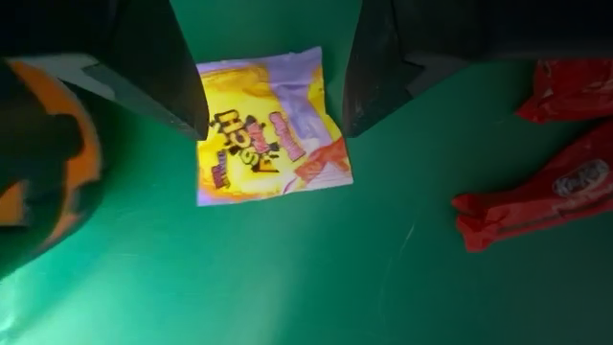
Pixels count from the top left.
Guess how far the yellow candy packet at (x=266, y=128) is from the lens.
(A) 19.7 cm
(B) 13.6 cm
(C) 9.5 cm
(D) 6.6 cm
(B)
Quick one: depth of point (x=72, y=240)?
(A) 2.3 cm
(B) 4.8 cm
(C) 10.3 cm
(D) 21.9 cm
(D)
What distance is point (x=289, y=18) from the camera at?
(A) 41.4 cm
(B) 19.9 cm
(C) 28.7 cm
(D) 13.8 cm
(D)
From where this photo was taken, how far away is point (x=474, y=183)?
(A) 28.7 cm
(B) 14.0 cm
(B)
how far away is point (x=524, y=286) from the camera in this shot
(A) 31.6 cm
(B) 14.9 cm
(B)
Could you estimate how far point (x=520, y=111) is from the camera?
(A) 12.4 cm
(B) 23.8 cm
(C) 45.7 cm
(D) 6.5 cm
(A)
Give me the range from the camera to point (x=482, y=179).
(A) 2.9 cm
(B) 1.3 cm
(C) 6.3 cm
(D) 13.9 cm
(D)
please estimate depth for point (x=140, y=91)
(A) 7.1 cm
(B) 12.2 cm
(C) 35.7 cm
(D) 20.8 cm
(A)
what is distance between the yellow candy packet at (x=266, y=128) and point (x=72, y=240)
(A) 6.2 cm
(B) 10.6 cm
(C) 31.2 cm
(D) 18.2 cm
(D)
